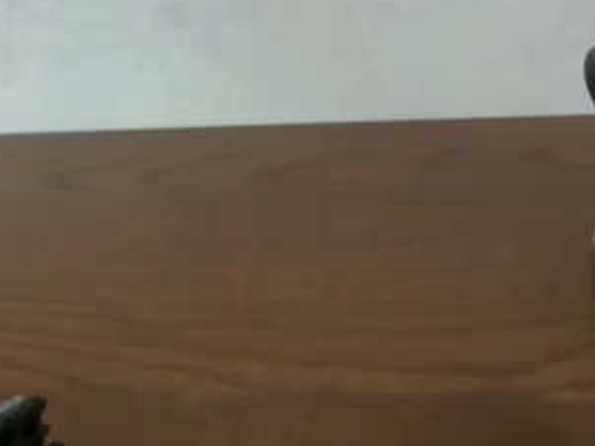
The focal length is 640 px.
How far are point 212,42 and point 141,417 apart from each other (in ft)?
1.266

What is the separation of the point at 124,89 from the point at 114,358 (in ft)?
1.156

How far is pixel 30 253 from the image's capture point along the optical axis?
0.478 meters

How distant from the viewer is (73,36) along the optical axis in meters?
0.622

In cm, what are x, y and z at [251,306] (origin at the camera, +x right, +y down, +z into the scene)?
(-2.7, 5.1, 39.4)

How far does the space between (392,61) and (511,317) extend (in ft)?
1.017

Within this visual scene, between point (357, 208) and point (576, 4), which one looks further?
point (576, 4)

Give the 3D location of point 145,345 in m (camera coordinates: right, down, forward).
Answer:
(-0.087, 0.071, 0.376)

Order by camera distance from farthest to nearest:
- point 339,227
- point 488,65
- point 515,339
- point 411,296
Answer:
point 488,65
point 339,227
point 411,296
point 515,339

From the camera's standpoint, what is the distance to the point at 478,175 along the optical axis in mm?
504

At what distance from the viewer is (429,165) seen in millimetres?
527

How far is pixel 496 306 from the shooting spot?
0.366 metres

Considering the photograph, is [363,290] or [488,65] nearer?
[363,290]

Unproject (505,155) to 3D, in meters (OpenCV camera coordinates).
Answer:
(0.177, -0.057, 0.526)

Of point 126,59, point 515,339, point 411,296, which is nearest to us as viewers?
point 515,339

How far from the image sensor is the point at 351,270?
0.414 metres

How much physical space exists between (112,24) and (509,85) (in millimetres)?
379

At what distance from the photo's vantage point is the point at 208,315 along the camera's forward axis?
1.286 ft

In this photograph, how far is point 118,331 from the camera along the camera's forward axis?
1.278 ft

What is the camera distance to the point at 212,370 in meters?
0.351

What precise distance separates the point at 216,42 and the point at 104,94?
13.3 cm

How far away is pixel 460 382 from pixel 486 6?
364mm

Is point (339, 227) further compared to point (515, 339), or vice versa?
point (339, 227)
